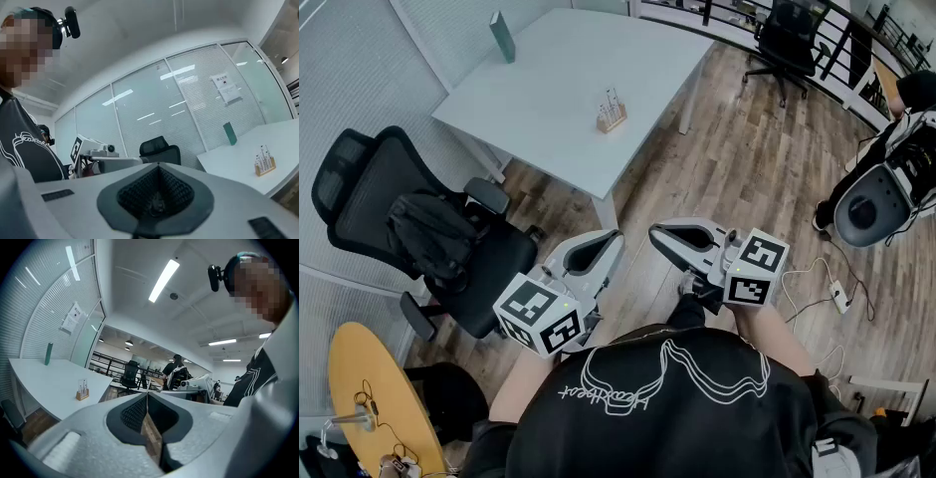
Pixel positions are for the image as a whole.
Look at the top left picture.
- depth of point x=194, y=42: 143.7cm
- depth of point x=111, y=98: 168.0cm
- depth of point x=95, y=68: 198.2cm
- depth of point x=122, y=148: 144.0cm
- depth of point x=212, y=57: 129.3cm
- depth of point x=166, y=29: 162.4cm
